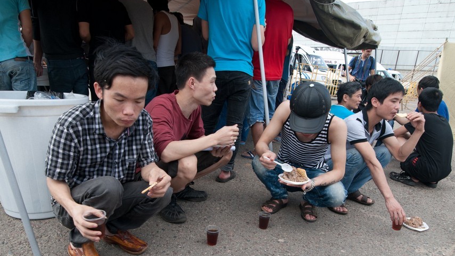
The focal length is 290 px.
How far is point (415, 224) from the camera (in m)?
3.04
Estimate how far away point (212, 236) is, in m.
2.29
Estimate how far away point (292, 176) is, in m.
2.54
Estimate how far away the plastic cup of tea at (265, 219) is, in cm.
264.5
